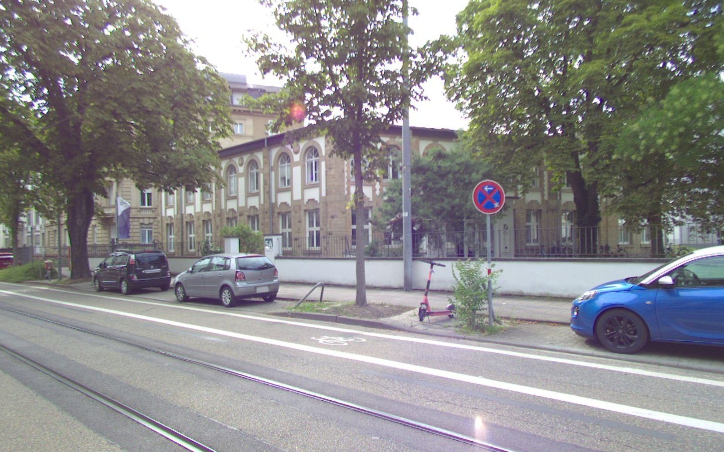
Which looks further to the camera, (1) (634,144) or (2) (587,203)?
(2) (587,203)

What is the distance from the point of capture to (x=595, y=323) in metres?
6.78

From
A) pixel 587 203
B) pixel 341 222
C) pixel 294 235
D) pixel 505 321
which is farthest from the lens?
pixel 294 235

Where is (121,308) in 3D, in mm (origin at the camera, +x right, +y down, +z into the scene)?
(-6739, 2238, 12891)

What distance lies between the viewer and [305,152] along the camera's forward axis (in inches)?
1064

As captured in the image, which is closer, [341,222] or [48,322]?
[48,322]

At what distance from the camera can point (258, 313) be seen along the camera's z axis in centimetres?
1163

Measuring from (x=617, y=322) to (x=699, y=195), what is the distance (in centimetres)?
1218

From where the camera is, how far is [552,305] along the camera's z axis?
10.8m

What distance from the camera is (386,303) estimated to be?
1126 cm

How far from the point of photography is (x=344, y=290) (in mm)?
15544

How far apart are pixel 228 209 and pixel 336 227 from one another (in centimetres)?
1034

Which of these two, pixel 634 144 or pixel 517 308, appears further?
pixel 634 144

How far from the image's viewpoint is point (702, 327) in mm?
6047

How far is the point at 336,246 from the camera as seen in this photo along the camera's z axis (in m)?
25.1

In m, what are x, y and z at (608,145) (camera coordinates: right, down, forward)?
(9.10, -2.88, 17.70)

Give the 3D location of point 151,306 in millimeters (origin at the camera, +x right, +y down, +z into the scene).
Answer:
(-6055, 2255, 13252)

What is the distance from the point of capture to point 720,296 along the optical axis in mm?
5916

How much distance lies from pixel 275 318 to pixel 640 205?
47.2 ft

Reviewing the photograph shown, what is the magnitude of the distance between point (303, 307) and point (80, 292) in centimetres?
1262

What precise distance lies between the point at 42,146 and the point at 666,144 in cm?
2614

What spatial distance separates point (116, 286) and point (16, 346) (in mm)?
10766

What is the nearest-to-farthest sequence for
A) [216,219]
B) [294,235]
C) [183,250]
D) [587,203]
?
1. [587,203]
2. [294,235]
3. [216,219]
4. [183,250]
